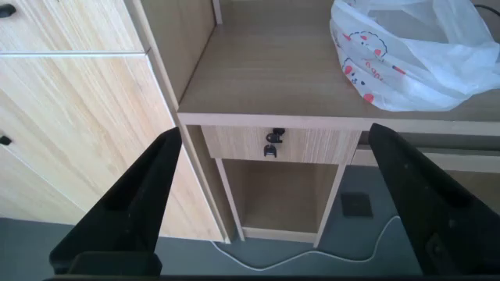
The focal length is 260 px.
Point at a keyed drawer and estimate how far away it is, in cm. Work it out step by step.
Position in the image: (311, 145)
Edges: (205, 141), (355, 148)
Apparent span = √((355 − 205)² + (148 − 141)²) = 150 px
True span ≈ 29.0 cm
Distance = focal length × true span ÷ apparent span = 260 × 29.0 ÷ 150 = 50.3 cm
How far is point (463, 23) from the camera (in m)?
0.43
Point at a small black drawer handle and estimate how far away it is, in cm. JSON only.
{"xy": [5, 140], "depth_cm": 54.9}
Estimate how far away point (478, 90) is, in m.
0.33
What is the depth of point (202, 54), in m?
0.55
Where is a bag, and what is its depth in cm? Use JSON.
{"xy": [419, 50], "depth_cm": 34.4}
